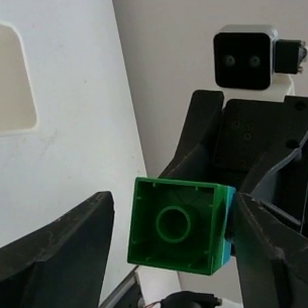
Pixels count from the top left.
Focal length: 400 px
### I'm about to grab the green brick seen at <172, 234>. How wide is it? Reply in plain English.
The real-world width of the green brick seen at <172, 234> is close to 3.6 cm.

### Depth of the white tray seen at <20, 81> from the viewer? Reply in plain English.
The range from the camera to the white tray seen at <20, 81> is 35.9 cm.

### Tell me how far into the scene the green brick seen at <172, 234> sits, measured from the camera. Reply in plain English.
The distance from the camera to the green brick seen at <172, 234> is 14.8 cm.

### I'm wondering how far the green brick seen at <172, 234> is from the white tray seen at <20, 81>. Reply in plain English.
The vector from the white tray seen at <20, 81> to the green brick seen at <172, 234> has a length of 27.6 cm.

